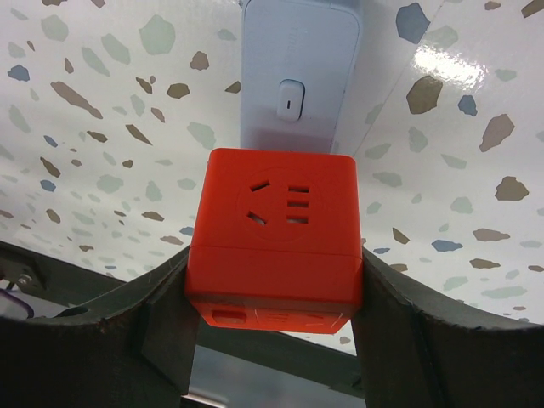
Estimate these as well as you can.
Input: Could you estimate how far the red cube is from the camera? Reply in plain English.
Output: Seen from the camera, the red cube lies at a depth of 0.114 m.
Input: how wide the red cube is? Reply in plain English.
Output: To grasp the red cube, the gripper must open about 0.058 m.
